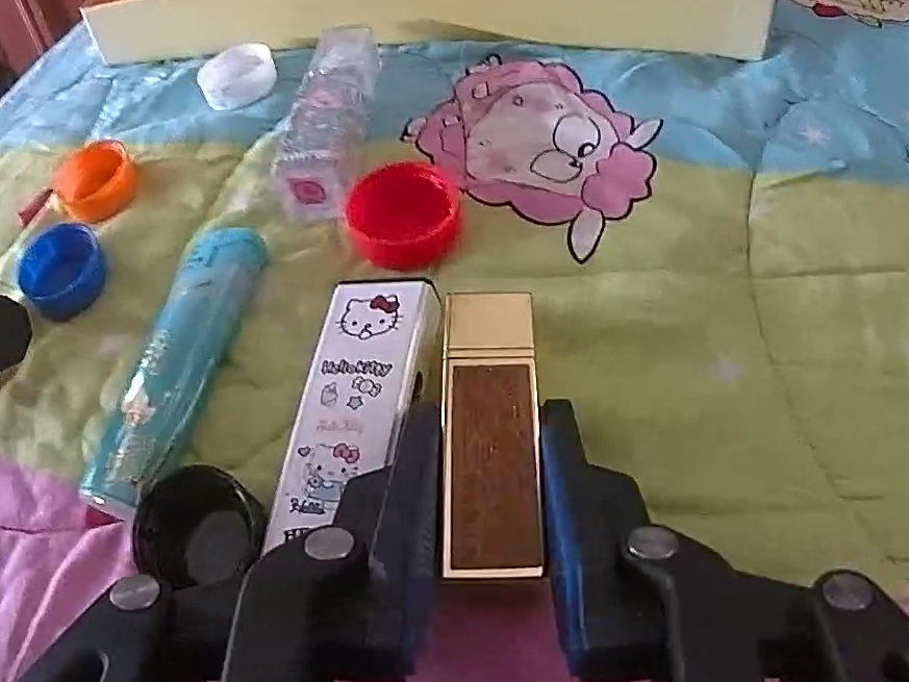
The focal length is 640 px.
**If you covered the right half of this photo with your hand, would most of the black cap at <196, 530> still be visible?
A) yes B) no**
A) yes

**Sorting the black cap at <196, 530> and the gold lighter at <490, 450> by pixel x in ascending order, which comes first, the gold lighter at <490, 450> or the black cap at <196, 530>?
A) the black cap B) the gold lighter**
A) the black cap

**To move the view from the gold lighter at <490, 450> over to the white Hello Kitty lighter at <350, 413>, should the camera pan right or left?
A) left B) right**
A) left

